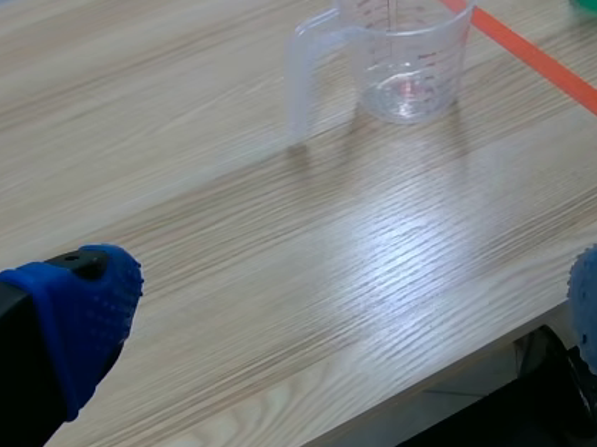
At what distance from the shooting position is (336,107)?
435 millimetres

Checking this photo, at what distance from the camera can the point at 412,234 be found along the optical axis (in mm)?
349

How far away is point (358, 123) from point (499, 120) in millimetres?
101

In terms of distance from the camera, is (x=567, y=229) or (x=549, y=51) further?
(x=549, y=51)

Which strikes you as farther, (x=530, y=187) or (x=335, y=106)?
(x=335, y=106)

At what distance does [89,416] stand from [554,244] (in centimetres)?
28.4

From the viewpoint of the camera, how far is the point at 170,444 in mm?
287

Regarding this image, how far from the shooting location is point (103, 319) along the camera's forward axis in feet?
0.32

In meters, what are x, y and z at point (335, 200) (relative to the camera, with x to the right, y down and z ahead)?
(0.025, -0.015, 0.376)

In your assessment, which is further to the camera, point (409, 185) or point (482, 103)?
point (482, 103)

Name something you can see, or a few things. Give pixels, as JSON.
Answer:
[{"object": "empty clear measuring cup", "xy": [399, 37]}]

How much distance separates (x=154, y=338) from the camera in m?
0.33

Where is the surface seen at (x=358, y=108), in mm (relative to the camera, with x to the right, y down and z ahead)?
(46, -87, 430)

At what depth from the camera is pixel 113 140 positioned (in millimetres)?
449

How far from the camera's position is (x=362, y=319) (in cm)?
31.6

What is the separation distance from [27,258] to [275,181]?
177 millimetres

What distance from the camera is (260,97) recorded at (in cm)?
45.6

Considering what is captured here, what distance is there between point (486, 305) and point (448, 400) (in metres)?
0.77
